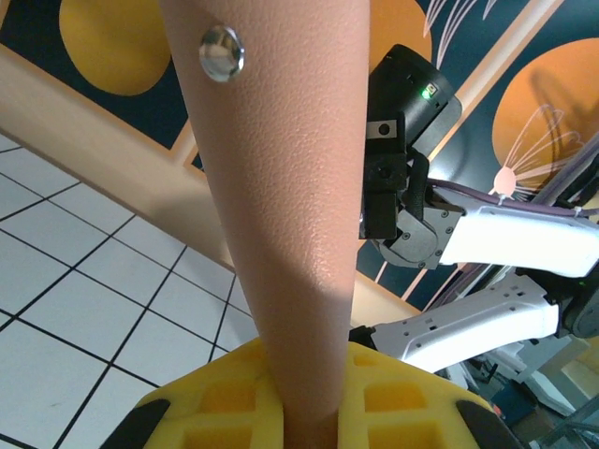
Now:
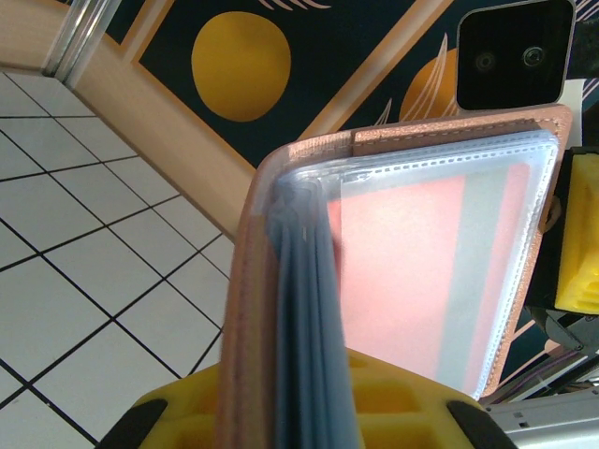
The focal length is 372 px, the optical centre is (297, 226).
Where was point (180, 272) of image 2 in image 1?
[91, 259]
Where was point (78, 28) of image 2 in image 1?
out of view
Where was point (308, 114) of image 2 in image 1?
hidden
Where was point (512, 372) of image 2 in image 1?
[435, 294]
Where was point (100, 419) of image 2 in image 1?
[14, 415]
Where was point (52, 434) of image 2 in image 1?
out of view
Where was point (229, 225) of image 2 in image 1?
[144, 207]
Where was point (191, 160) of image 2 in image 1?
[87, 145]
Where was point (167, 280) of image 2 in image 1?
[76, 268]
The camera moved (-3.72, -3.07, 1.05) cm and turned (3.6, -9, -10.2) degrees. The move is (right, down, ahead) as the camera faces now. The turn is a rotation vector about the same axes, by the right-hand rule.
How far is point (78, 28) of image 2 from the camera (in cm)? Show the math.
Match in image 1: out of view, so can't triangulate
Depth ≈ 63.6 cm
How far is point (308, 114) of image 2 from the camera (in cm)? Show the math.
Match in image 1: hidden, so can't triangulate
Depth ≈ 63.3 cm
